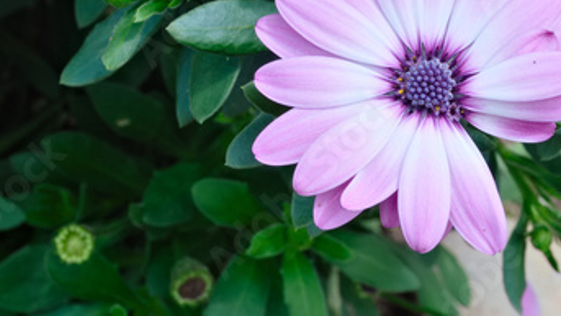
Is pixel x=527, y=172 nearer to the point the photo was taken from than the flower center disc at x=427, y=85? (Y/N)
N

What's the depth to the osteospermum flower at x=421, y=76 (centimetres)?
~25 centimetres

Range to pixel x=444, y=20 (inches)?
~10 inches

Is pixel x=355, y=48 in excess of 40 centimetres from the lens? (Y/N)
N

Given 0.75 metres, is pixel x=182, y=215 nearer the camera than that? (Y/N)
Y

